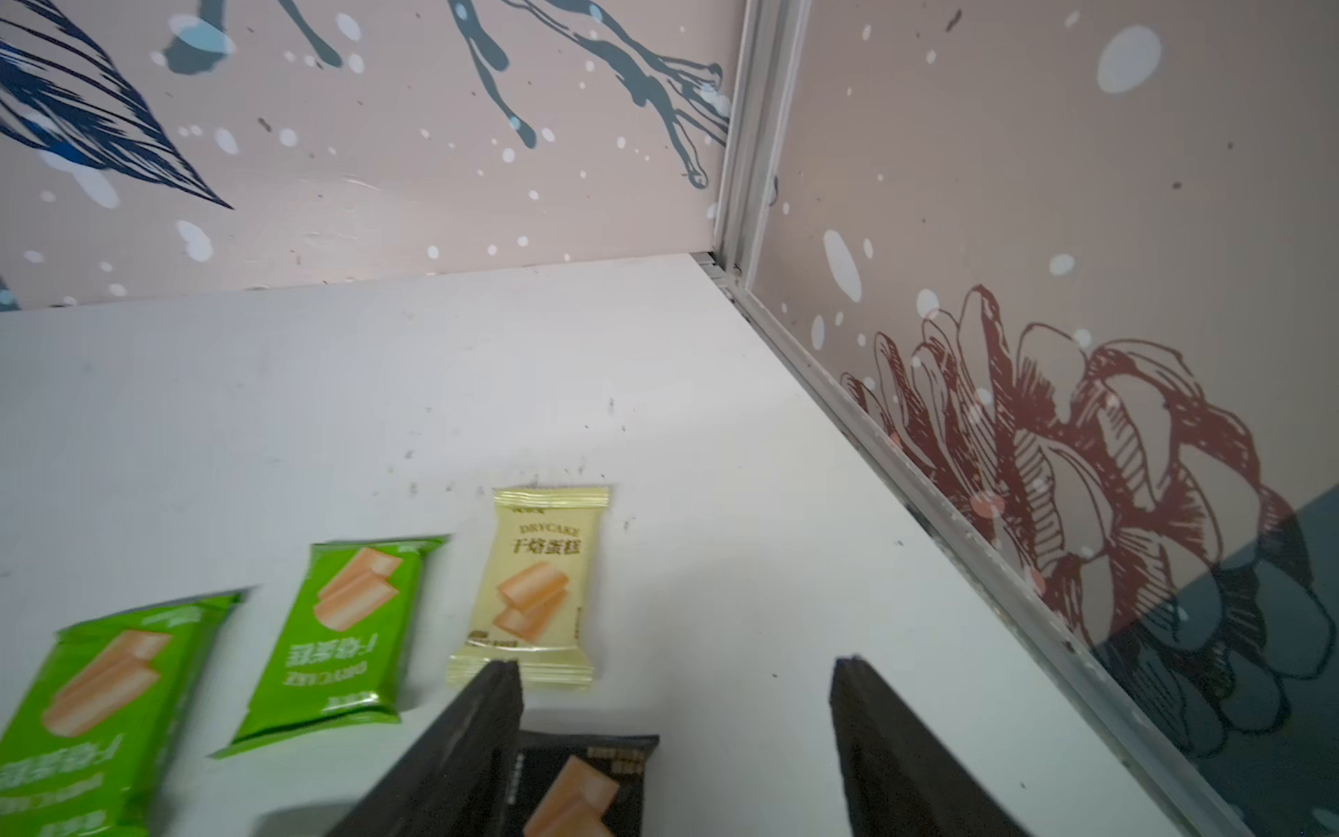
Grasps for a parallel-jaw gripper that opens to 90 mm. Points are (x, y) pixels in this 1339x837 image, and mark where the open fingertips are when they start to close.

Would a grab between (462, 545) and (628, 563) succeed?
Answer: Yes

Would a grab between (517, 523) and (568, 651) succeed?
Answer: No

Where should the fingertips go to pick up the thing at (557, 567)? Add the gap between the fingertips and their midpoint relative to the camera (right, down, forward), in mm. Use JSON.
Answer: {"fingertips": [[464, 578], [614, 585]], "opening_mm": 66, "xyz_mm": [-58, 70, 211]}

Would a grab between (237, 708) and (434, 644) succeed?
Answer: Yes

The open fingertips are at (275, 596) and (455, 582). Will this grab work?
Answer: Yes

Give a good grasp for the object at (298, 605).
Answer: [[265, 635], [445, 622]]

